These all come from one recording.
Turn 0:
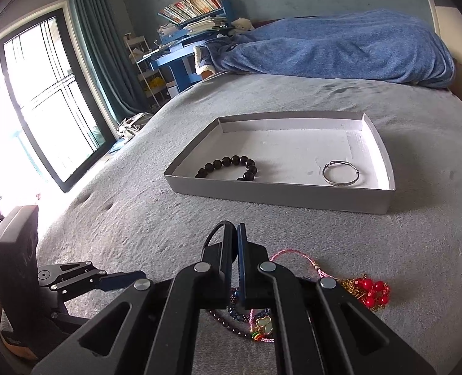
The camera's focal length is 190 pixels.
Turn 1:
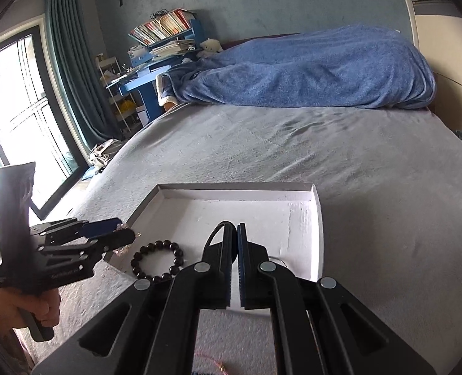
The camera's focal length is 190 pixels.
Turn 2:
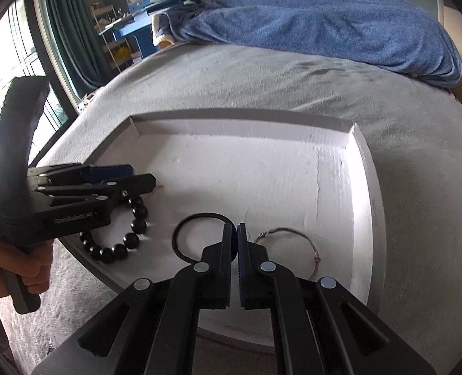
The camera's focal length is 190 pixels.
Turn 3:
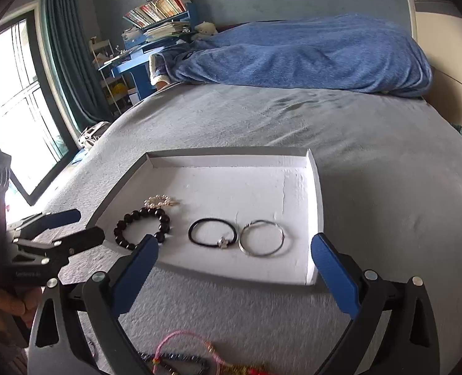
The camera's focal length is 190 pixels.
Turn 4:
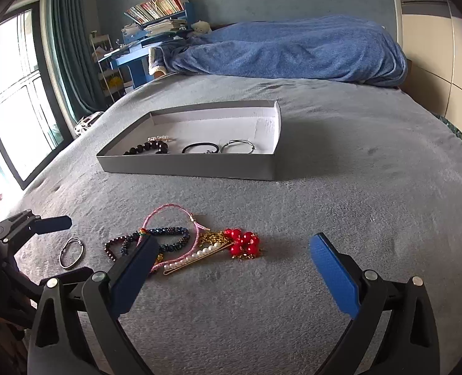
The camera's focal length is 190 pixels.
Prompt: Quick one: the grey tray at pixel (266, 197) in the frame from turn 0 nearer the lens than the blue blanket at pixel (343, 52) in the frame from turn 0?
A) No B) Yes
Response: B) Yes

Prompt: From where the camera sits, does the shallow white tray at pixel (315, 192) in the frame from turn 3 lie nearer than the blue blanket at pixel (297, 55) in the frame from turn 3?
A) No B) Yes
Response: B) Yes

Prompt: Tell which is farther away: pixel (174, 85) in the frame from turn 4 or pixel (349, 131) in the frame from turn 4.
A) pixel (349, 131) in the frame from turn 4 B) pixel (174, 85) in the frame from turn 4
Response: B) pixel (174, 85) in the frame from turn 4

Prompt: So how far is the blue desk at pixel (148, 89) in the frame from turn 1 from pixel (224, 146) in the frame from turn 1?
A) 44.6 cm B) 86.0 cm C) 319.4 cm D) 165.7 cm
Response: D) 165.7 cm

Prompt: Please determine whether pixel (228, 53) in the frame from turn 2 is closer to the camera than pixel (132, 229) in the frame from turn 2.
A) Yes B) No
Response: B) No

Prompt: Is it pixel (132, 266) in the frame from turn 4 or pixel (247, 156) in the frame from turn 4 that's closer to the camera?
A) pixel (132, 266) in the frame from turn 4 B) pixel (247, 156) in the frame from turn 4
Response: A) pixel (132, 266) in the frame from turn 4

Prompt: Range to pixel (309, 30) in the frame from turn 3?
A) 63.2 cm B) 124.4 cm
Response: A) 63.2 cm

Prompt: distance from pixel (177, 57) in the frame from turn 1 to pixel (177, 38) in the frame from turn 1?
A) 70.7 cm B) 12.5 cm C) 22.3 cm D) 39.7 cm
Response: D) 39.7 cm

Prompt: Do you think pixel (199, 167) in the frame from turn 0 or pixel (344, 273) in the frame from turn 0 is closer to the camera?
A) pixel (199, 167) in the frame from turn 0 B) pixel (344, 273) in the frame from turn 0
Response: B) pixel (344, 273) in the frame from turn 0

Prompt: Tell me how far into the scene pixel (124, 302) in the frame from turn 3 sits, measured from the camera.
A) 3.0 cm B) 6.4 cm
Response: B) 6.4 cm

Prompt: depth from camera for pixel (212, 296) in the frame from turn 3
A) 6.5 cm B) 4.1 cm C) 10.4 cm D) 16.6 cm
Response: D) 16.6 cm

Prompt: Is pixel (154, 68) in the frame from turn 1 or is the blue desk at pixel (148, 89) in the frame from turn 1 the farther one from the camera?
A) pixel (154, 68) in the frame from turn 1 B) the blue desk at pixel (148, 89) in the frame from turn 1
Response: B) the blue desk at pixel (148, 89) in the frame from turn 1

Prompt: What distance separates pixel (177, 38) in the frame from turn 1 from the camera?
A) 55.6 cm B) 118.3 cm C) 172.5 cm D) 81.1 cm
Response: B) 118.3 cm

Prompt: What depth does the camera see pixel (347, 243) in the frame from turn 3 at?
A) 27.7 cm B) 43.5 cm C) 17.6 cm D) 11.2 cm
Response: C) 17.6 cm

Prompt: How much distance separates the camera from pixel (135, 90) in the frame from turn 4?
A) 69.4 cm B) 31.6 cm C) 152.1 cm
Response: A) 69.4 cm

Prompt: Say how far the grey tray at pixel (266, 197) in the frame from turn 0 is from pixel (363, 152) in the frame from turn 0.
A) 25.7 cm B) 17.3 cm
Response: B) 17.3 cm

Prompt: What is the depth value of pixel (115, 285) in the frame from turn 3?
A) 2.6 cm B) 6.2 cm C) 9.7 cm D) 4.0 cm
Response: B) 6.2 cm

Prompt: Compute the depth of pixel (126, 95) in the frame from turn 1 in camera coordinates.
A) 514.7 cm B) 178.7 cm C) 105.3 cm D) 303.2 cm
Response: B) 178.7 cm

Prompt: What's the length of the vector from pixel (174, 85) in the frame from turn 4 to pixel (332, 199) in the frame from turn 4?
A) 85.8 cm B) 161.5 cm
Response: A) 85.8 cm

